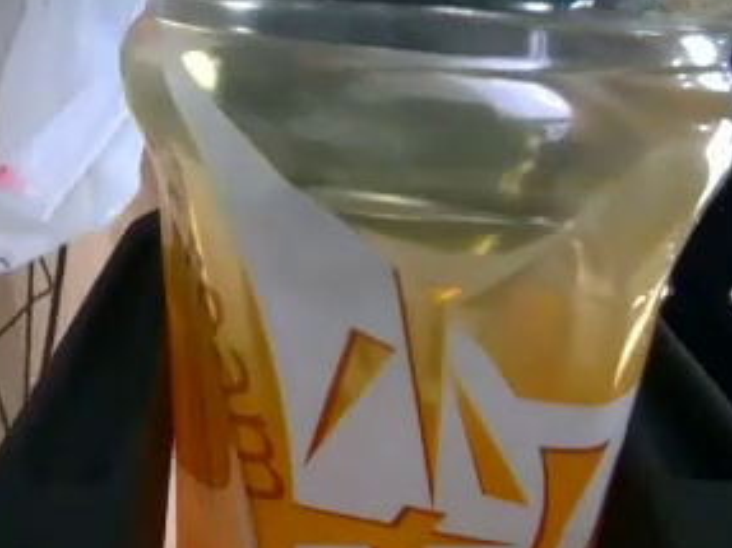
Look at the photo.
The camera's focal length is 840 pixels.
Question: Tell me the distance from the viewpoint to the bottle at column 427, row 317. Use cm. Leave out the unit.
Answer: 7.9

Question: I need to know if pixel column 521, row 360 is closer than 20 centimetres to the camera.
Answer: Yep.

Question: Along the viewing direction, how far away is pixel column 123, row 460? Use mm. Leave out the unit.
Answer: 81

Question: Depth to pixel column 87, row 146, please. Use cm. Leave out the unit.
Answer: 40.9

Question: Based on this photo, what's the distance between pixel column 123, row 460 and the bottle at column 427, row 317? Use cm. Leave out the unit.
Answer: 3.3

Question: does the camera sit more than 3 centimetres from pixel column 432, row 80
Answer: Yep.

